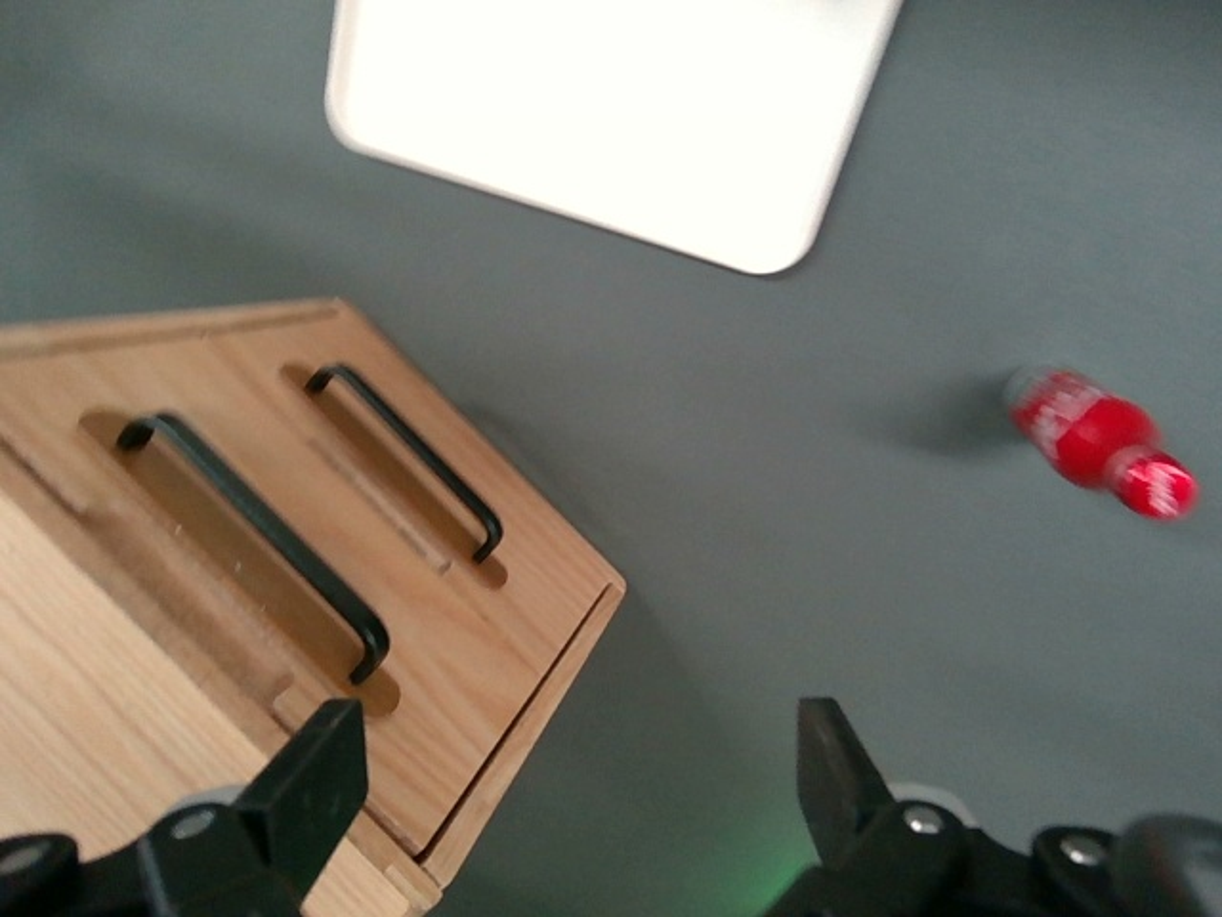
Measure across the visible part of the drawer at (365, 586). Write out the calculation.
Actual span ≈ 33.8 cm
Edge pixels: (102, 321), (525, 748)
Span in pixels = √((525 - 102)² + (748 - 321)²) = 601 px
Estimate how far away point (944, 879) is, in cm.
8.5
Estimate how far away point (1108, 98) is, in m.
0.438
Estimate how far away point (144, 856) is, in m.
0.094
